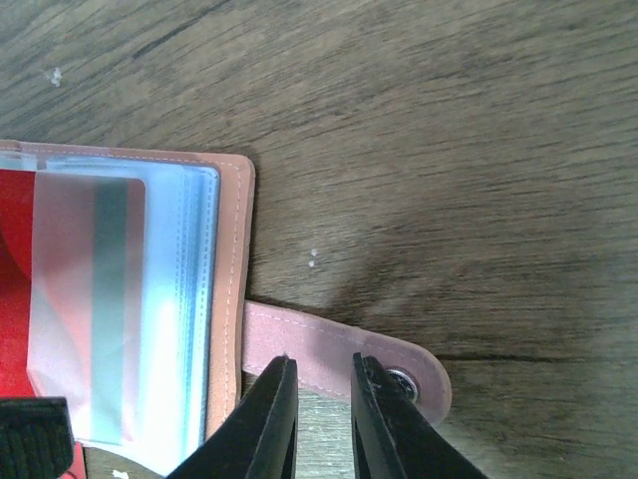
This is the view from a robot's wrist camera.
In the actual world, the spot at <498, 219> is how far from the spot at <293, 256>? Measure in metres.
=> 0.052
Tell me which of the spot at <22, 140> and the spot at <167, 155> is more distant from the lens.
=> spot at <22, 140>
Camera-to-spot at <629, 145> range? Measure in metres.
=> 0.074
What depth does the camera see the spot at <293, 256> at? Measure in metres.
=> 0.107
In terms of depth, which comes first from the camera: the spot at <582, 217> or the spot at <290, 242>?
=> spot at <582, 217>
